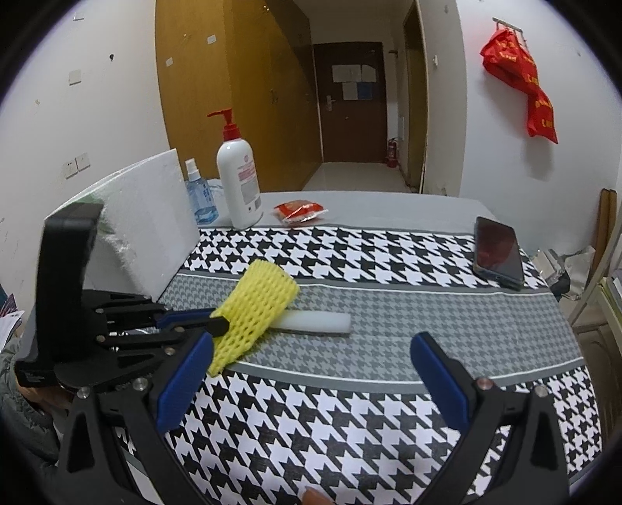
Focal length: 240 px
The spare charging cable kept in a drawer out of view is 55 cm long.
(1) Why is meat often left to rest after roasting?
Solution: Resting lets the juices settle back through the meat so that fewer run out when it is cut.
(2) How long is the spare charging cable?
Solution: The spare charging cable is 55 cm long.
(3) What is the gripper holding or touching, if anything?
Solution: The left gripper appears to be holding or touching the yellow foam net.
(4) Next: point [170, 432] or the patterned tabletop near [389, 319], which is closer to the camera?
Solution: point [170, 432]
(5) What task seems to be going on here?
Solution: It looks like a gripper is handling a yellow foam net together with a white cylinder on the table.
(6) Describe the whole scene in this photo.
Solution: A table with a black-and-white houndstooth cover stands in a white-walled room, with black gripper parts with blue pads reaching in from the near side. On the table are a yellow foam net, a white cylinder, a white block, two bottles, a small red packet and a dark phone. Behind it are tall yellow-brown cabinets, a hallway leading to a dark door, and a red bag hanging on the right wall.
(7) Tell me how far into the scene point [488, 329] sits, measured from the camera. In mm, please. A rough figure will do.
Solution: 177 mm
